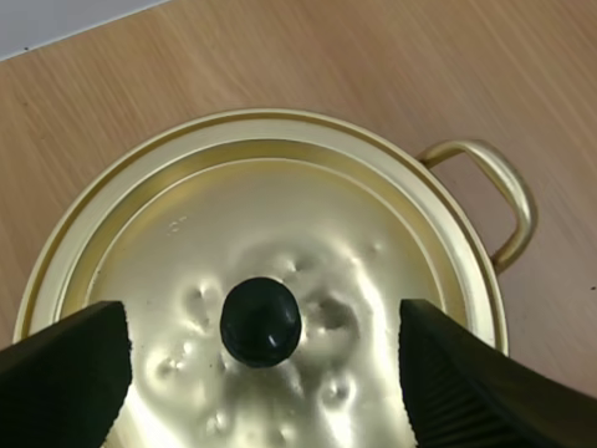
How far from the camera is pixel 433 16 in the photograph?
0.987 feet

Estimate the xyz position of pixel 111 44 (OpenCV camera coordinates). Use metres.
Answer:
(-0.113, -0.109, 0.290)

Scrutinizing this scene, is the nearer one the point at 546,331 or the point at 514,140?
the point at 546,331

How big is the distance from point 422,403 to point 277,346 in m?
0.069

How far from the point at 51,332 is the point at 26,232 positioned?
0.187 meters

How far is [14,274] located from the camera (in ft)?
0.821

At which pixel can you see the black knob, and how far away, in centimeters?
(259, 322), 16.0 centimeters

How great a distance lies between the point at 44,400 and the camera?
8.7cm

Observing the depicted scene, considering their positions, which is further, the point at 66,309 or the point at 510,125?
the point at 510,125

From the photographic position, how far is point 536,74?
0.952 ft

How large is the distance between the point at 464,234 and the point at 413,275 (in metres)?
0.025

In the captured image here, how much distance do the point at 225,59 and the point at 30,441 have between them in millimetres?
247

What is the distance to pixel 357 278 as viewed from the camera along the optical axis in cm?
17.8

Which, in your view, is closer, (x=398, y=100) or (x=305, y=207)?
(x=305, y=207)

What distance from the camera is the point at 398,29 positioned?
29.7cm

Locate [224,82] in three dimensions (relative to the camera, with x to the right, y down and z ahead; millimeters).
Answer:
(-44, -84, 284)

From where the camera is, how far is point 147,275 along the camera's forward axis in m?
0.180

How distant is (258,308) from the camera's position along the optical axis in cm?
16.0
